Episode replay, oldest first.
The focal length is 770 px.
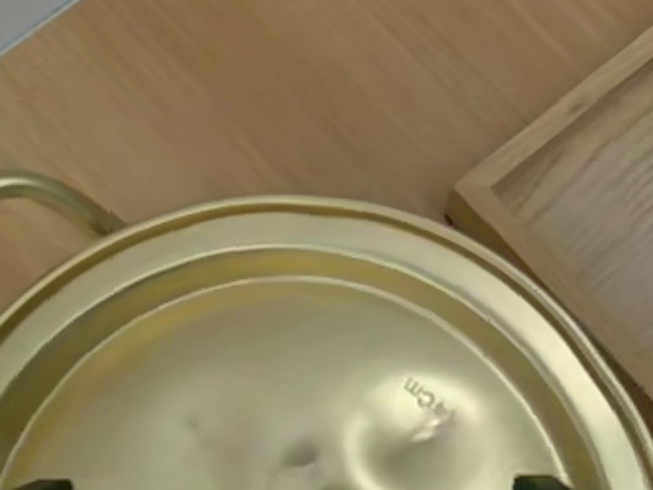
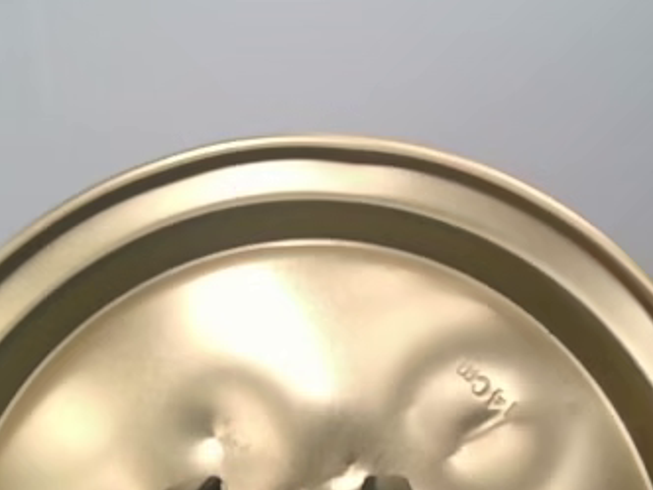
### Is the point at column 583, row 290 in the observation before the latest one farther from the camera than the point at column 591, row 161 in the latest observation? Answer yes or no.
no

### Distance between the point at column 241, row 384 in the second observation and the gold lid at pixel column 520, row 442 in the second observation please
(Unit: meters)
approximately 0.054 meters

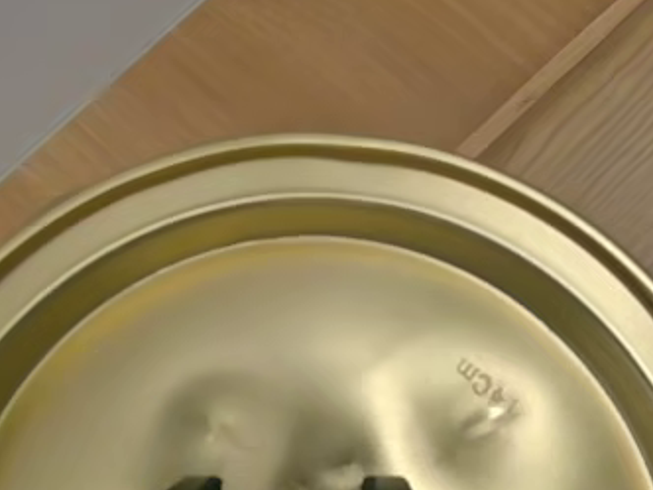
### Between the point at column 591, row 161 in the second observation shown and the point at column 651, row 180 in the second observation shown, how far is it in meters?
approximately 0.043 meters

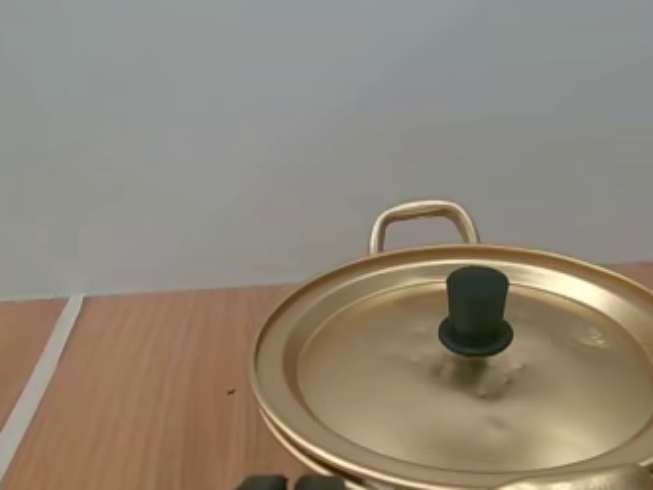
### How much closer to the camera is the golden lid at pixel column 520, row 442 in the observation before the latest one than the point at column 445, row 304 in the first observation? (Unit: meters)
0.036 meters

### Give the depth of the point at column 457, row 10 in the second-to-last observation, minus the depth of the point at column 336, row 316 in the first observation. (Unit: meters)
0.166 meters

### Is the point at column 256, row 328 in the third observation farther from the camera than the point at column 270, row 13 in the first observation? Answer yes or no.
no

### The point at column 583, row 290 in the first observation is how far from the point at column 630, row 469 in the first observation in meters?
approximately 0.087 meters

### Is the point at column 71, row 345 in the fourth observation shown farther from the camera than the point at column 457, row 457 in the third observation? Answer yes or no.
yes

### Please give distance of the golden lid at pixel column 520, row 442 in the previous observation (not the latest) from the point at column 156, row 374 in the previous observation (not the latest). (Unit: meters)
approximately 0.071 meters

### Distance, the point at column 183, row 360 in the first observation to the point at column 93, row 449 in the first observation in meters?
approximately 0.028 meters

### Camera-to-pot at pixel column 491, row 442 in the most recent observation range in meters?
approximately 0.236 meters

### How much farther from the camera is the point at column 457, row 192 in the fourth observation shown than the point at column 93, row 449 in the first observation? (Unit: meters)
0.304 meters

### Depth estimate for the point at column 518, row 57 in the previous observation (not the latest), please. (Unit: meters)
approximately 0.331 meters

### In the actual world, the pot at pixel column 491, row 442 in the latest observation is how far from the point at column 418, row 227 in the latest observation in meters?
approximately 0.258 meters

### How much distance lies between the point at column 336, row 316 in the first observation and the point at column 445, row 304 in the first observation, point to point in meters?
approximately 0.025 meters

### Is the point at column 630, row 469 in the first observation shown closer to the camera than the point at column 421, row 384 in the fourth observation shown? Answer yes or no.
yes

